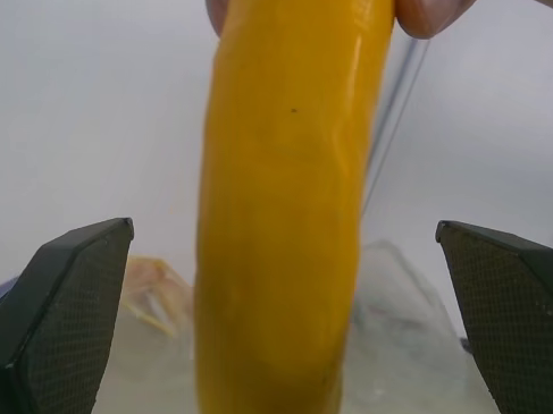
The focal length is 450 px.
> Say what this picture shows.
A long, smooth yellow object, possibly a fruit or vegetable, is held by fingertips between two dark gripper pads.
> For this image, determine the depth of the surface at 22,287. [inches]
2.6
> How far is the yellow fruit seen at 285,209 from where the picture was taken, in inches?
3.4
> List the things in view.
Yellow object, fingertips, two gripper pads, clear plastic
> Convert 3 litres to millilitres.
3000 millilitres
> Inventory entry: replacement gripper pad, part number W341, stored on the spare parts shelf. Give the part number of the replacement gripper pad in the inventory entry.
The part number is W341.
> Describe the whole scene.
A long, shiny yellow object is held from above by someone's fingertips, with a dark textured gripper pad on either side. Behind it are pale surfaces and some crumpled, see-through plastic, with an orange-yellow patch on the left.
